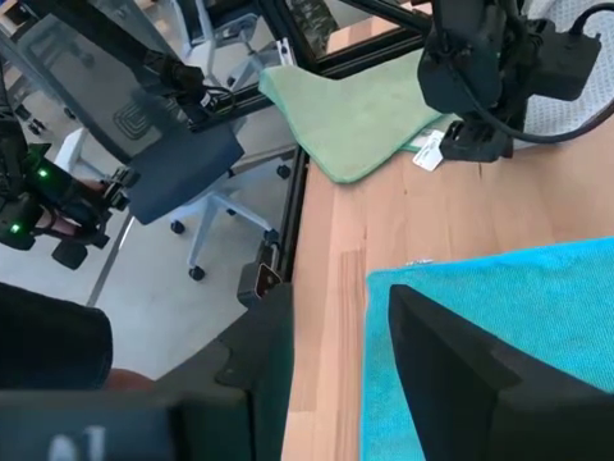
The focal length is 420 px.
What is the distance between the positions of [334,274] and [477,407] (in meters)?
0.424

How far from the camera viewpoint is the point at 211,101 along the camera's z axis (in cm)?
84.8

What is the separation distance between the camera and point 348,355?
1.368 ft

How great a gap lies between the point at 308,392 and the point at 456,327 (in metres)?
0.363

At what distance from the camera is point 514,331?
35.7cm

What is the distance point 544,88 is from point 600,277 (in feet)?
0.545

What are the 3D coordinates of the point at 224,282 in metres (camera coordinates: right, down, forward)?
(-0.373, 0.234, 1.884)

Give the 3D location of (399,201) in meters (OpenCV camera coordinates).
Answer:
(0.113, -0.035, 0.508)

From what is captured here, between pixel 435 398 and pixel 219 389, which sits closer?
pixel 219 389

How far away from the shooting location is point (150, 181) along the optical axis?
172.1 cm

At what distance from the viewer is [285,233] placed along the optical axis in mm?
566

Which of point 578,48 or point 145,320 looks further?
point 145,320

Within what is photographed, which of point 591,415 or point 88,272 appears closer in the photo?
point 591,415

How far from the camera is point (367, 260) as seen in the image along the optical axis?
0.477m

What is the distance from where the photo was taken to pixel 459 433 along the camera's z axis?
69 millimetres

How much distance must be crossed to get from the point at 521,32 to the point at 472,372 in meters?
0.331

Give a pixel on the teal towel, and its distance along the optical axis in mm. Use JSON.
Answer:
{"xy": [566, 334], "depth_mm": 338}

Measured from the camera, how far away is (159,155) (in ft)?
5.964
